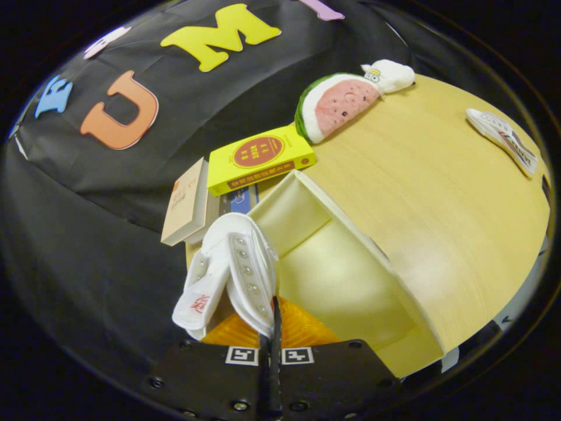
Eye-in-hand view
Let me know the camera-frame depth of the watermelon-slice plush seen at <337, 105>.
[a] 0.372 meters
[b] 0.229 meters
a
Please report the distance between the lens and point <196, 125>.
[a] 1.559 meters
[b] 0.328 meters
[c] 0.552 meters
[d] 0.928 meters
c
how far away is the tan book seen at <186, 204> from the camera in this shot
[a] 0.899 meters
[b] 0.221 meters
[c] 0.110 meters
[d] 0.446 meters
d
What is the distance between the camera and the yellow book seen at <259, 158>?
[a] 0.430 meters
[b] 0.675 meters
a
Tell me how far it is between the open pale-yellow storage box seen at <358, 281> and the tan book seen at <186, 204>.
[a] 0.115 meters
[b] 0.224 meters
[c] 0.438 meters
c
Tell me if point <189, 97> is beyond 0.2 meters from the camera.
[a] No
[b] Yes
b
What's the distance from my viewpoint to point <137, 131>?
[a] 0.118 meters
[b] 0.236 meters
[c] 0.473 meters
c
